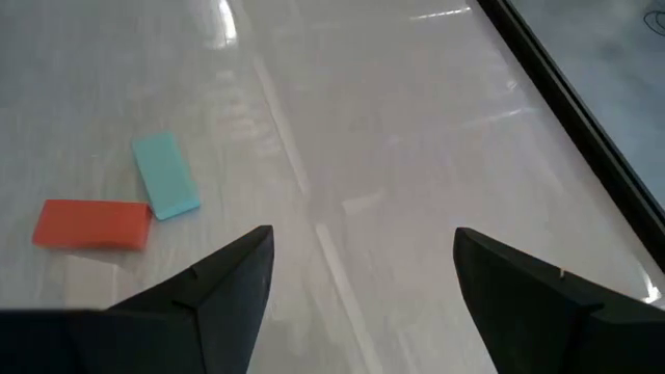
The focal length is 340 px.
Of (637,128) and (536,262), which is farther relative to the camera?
(637,128)

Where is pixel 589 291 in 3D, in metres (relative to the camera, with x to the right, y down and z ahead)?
(0.050, 0.020, 0.064)

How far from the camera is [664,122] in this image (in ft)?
5.756

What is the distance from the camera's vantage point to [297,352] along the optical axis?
8.84 inches

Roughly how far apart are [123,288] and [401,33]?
0.349 meters

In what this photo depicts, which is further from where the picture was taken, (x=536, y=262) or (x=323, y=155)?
(x=323, y=155)

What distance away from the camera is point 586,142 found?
0.348m

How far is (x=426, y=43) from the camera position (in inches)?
14.51

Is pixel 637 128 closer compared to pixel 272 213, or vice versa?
pixel 272 213

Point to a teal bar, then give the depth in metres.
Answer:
(166, 174), 0.240 metres

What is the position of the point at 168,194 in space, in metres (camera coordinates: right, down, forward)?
(-0.114, 0.006, 0.234)

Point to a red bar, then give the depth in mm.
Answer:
(92, 224), 217 mm

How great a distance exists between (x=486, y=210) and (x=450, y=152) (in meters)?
0.062

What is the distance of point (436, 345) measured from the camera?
0.798ft

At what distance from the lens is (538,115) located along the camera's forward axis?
358 millimetres

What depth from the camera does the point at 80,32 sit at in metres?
0.291

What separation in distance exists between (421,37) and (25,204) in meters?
0.383

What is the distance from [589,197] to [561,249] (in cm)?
7.3

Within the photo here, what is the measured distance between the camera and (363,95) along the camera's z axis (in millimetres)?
322
